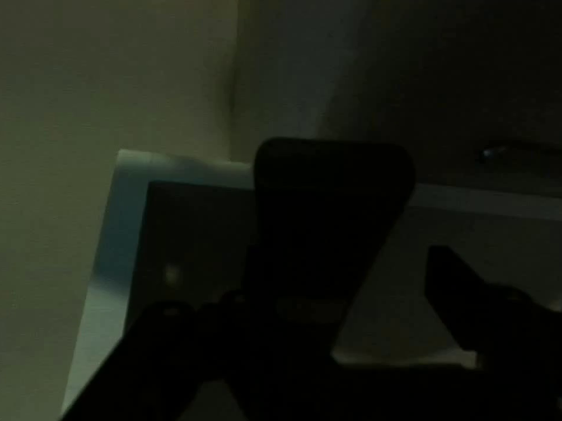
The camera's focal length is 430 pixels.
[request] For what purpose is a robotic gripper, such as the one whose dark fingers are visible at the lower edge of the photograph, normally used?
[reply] A robotic gripper is normally used to grasp, hold and move objects.
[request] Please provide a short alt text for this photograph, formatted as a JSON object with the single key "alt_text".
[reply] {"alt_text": "A dim view of a dark, elongated object with rounded corners in front of a pale-bordered panel."}
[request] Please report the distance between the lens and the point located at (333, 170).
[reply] roughly 12.7 cm
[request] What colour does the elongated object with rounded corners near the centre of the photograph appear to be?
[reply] The elongated object appears to be black.
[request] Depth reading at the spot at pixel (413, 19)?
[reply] roughly 11.9 cm
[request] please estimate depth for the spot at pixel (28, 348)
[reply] roughly 45.4 cm
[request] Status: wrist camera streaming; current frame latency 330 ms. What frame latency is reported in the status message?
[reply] 330 ms
